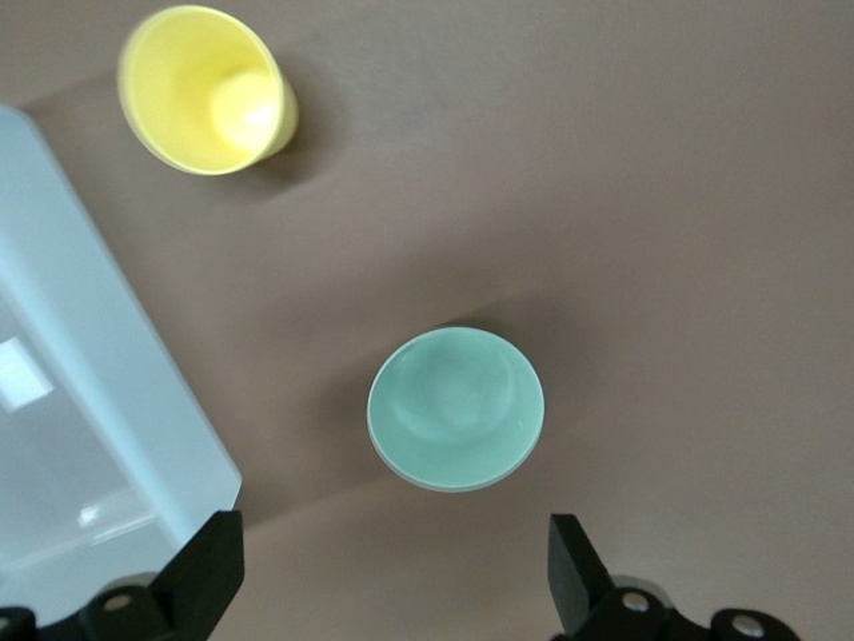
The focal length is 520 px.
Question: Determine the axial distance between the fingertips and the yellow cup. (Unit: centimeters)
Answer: 17.1 cm

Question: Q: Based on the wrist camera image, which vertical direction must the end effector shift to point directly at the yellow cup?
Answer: up

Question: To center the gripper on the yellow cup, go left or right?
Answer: left

